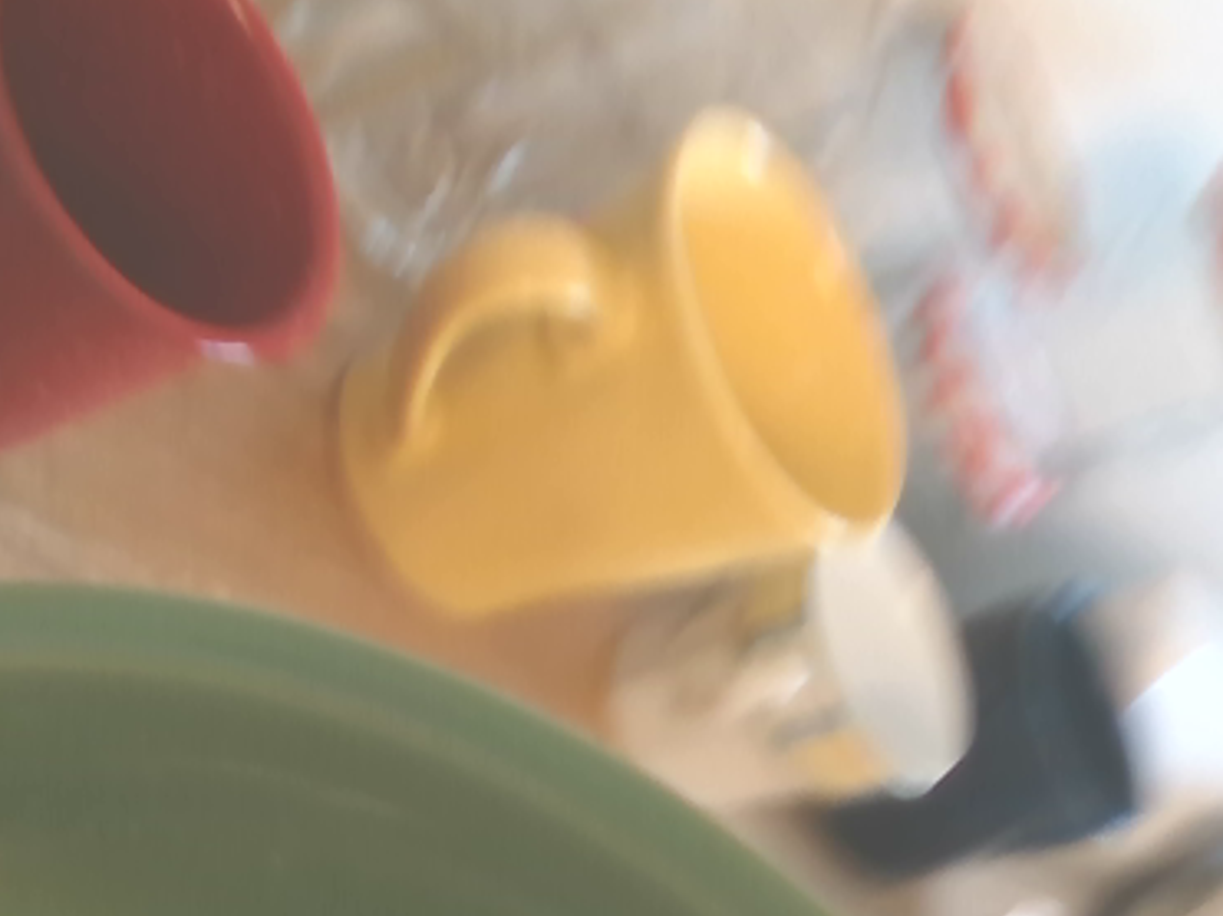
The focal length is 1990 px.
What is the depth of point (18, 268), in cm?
33.0
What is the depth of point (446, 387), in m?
0.44
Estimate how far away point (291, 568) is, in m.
0.45
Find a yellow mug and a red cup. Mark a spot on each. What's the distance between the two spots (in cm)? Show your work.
Yellow mug: pixel (651, 393), depth: about 40.2 cm
Red cup: pixel (34, 192), depth: about 32.4 cm
Difference in the image plane: about 10.5 cm
Depth difference = 40.2 - 32.4 = 7.8 cm
Distance = sqrt(difference in the image plane^2 + depth difference^2) = sqrt(10.5^2 + 7.8^2) = 13.1 cm
